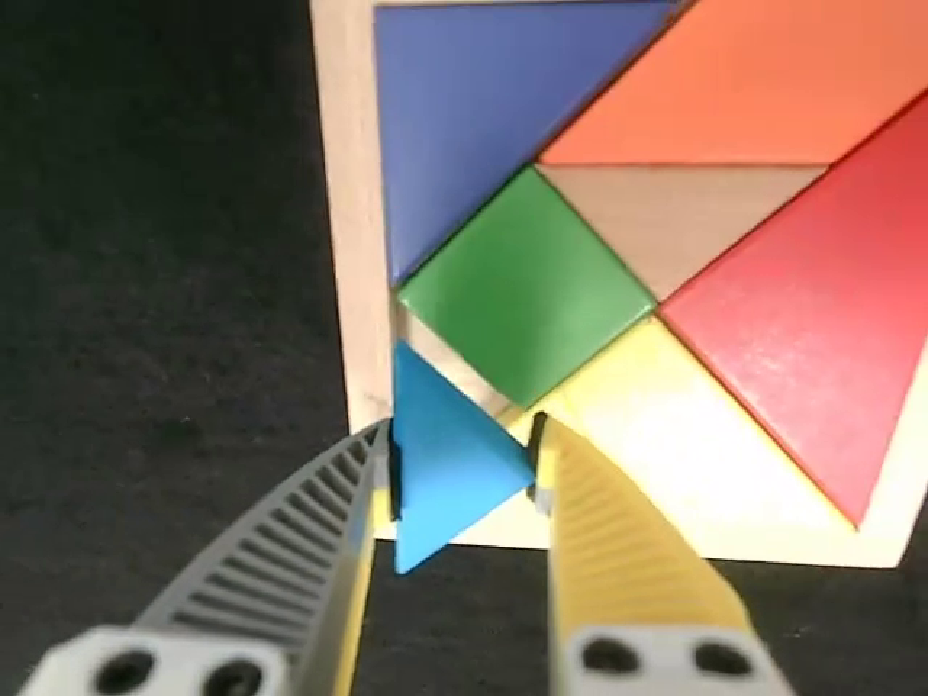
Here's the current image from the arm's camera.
Judging by the image, how wide do you think the green square at (525, 284) is? (in mm) Return JSON.
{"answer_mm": 36}
Of the light blue triangle at (442, 464) and the black tabletop at (176, 290), which one is farther from the camera? Return JSON.
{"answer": "black tabletop"}
Kindly provide the distance between the light blue triangle at (442, 464) and the green square at (525, 284). (in mm) Return JSON.
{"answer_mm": 37}
